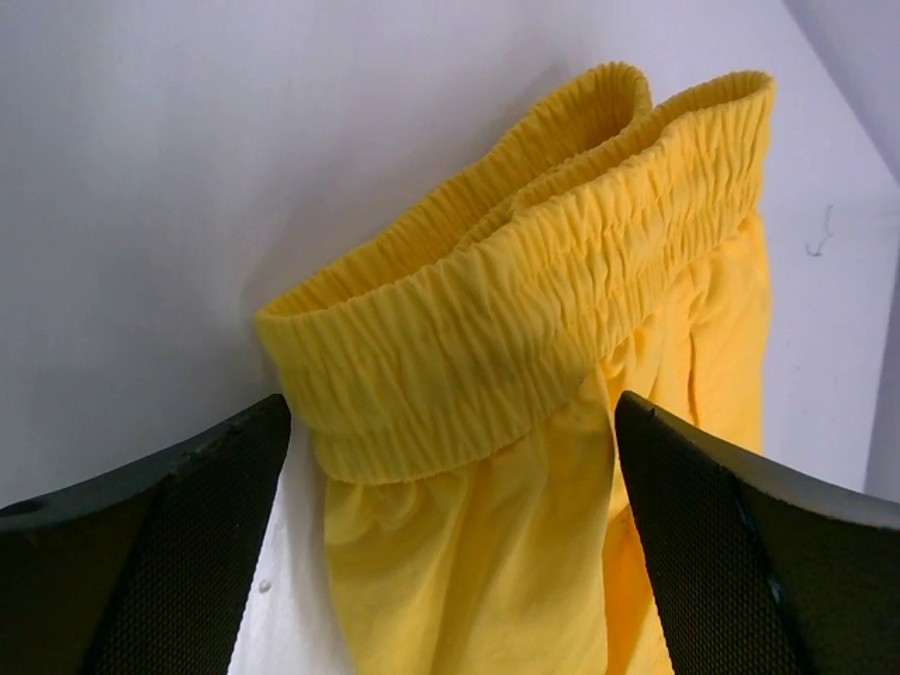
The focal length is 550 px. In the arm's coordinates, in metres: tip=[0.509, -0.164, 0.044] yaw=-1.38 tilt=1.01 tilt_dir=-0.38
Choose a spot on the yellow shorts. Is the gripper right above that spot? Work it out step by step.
Yellow shorts: pixel (457, 359)
Where the gripper would land: (446, 402)
Offset right in the picture ≈ -0.011 m
Offset up in the picture ≈ 0.014 m
Picture right, in the arm's axes = (cos(yaw), sin(yaw)) = (cos(-1.38), sin(-1.38)) = (0.190, -0.982)
Picture up, in the arm's axes = (-sin(yaw), cos(yaw)) = (0.982, 0.190)
Move = offset right * picture right + offset up * picture up = -0.011 * (0.190, -0.982) + 0.014 * (0.982, 0.190) = (0.012, 0.013) m
Goal = tip + move = (0.509, -0.164) + (0.012, 0.013) = (0.521, -0.151) m
Length of the move = sqrt(0.012^2 + 0.013^2) = 0.018 m
Lined up (within 0.02 m)? 0.018 < 0.02, so yes
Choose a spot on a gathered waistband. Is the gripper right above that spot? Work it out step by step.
Gathered waistband: pixel (447, 333)
Where the gripper would land: (446, 402)
Offset right in the picture ≈ -0.013 m
Offset up in the picture ≈ 0.021 m
Picture right, in the arm's axes = (cos(yaw), sin(yaw)) = (cos(-1.38), sin(-1.38)) = (0.190, -0.982)
Picture up, in the arm's axes = (-sin(yaw), cos(yaw)) = (0.982, 0.190)
Move = offset right * picture right + offset up * picture up = -0.013 * (0.190, -0.982) + 0.021 * (0.982, 0.190) = (0.018, 0.017) m
Goal = tip + move = (0.509, -0.164) + (0.018, 0.017) = (0.527, -0.147) m
Length of the move = sqrt(0.018^2 + 0.017^2) = 0.025 m
Lined up (within 0.02 m)? 0.025 >= 0.02, so no
